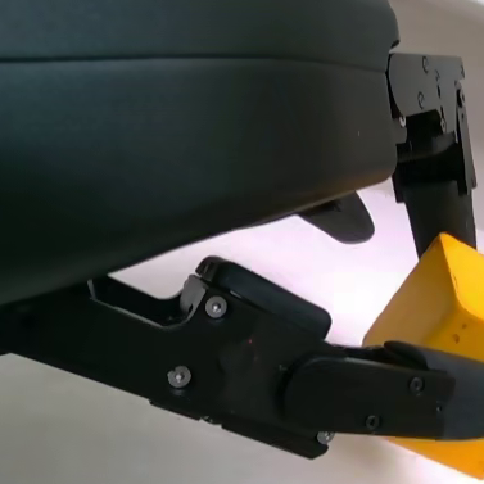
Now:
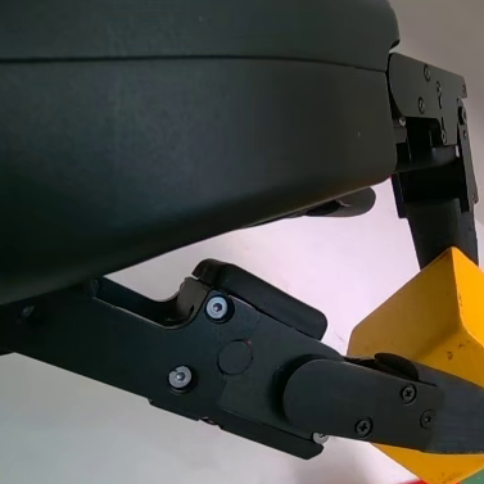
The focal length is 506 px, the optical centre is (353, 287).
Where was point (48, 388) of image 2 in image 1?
out of view
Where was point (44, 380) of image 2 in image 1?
out of view
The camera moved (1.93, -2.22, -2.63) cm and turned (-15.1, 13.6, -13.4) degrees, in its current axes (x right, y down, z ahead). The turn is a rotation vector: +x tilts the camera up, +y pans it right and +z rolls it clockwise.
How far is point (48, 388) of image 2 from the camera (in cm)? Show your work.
Same point in image 1: out of view, so can't triangulate
Estimated depth ≈ 17.5 cm
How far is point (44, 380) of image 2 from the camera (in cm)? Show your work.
Same point in image 1: out of view, so can't triangulate
Estimated depth ≈ 17.5 cm
